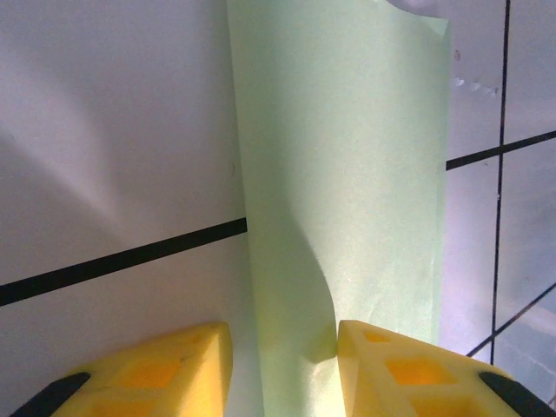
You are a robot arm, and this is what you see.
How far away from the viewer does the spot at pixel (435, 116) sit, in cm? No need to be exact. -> Its depth is about 13 cm.
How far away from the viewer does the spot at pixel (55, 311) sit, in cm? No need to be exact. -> Its depth is about 7 cm.
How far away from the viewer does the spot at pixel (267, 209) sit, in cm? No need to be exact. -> Its depth is about 9 cm.
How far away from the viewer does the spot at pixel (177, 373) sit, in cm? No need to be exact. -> Its depth is about 6 cm.
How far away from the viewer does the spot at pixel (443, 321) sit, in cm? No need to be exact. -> Its depth is about 15 cm.
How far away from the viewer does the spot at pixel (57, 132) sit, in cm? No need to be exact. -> Its depth is about 7 cm.
